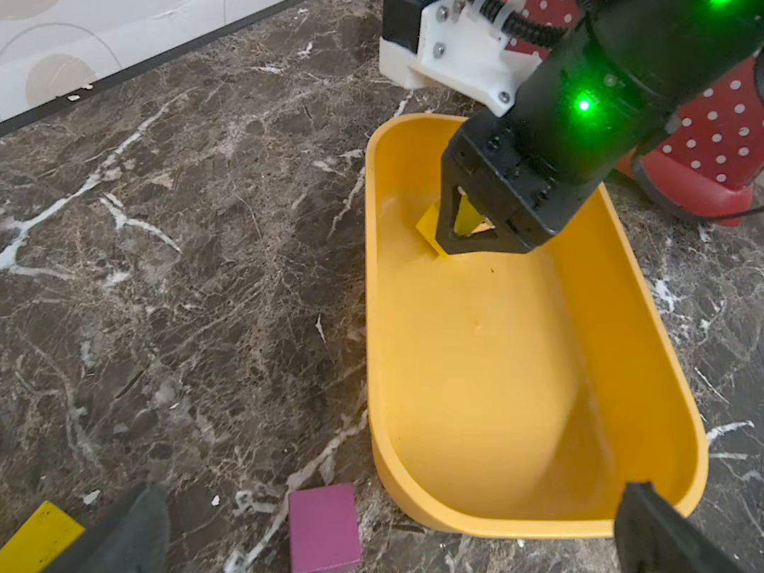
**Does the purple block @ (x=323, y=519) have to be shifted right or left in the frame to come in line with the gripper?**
right

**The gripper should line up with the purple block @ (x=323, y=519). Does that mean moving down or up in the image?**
down

